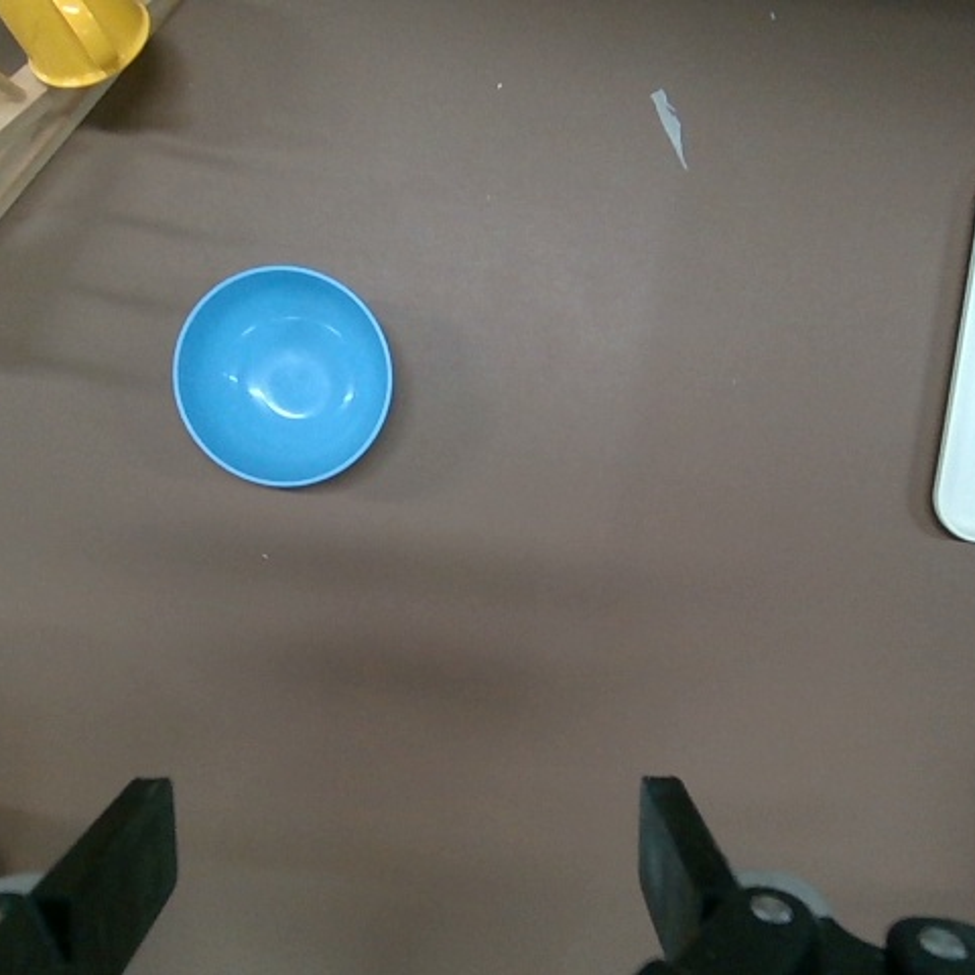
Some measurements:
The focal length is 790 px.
gripper lateral delta to the blue bowl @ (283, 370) = left 107 mm
the blue bowl ahead of fingertips along the gripper's pointing direction = 367 mm
